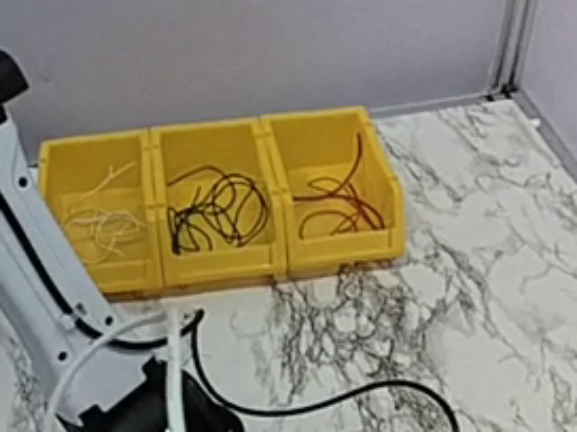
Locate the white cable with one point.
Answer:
(177,390)

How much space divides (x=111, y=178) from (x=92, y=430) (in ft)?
1.498

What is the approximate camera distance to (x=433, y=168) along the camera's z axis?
0.865 m

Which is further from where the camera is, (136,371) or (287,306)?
(287,306)

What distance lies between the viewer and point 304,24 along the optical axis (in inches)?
34.88

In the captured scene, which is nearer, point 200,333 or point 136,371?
point 136,371

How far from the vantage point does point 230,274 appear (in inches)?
27.70

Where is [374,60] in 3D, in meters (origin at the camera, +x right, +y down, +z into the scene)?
(0.116, -0.204, 0.954)

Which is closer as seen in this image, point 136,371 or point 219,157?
point 136,371

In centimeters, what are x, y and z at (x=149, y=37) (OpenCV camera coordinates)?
(-16.4, -21.3, 84.2)

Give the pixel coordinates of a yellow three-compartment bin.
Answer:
[223,142]

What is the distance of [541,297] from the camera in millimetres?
731

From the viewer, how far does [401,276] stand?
0.748 meters

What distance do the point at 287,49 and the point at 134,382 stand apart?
1.942 ft

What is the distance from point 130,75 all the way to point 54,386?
0.554 m

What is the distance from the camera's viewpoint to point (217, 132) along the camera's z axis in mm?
791

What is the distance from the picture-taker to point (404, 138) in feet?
2.963

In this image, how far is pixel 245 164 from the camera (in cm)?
82.5

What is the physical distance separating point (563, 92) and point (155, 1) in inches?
20.73
